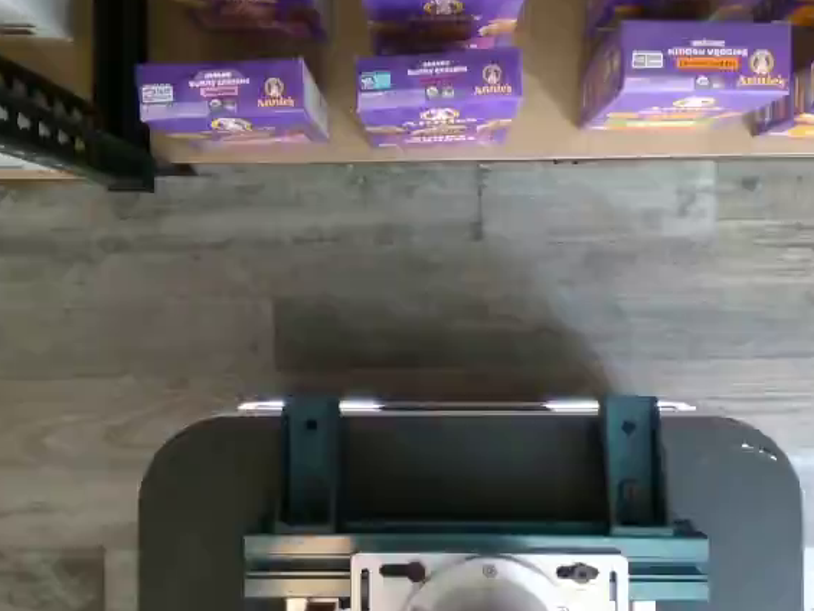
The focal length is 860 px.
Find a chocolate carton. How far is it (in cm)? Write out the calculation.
Position in the image: (443, 98)
Edge pixels: (357, 100), (520, 94)
Size in pixels = sqrt((520 - 357)^2 + (100 - 94)^2) = 163 px
Physical size: about 13.6 cm
Depth = focal length * physical size / size in pixels = 860 * 13.6 / 163 = 71.8 cm
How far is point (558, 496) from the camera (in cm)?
67.3
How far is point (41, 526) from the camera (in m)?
1.019
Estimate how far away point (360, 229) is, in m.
1.006
